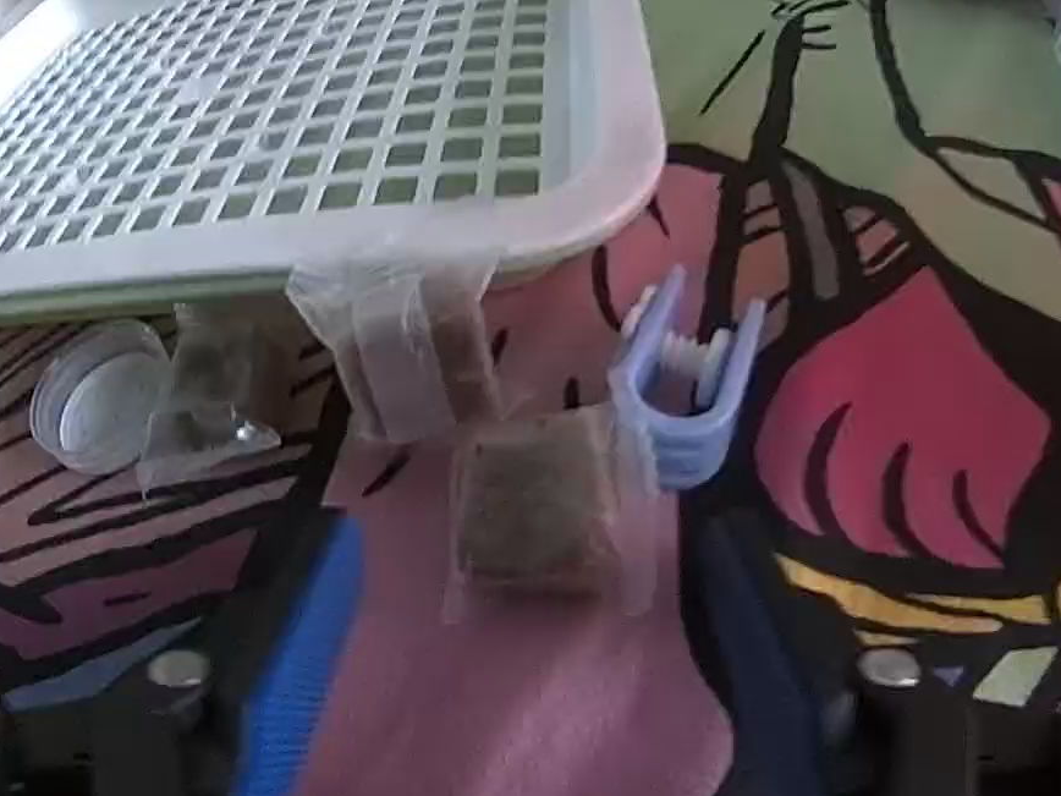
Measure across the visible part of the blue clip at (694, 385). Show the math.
Actual size: about 2.3 cm
Edge pixels: (617, 362), (742, 399)
Size in the image = sqrt((742 - 617)^2 + (399 - 362)^2) = 130 px
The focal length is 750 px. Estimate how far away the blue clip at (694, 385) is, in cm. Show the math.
Depth = focal length * actual size / size in the image = 750 * 2.3 / 130 = 13.3 cm
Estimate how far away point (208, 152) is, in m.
0.219
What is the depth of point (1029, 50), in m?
0.218
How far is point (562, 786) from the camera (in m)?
0.102
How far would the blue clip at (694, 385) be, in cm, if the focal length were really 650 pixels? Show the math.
Depth = focal length * actual size / size in the image = 650 * 2.3 / 130 = 11.5 cm
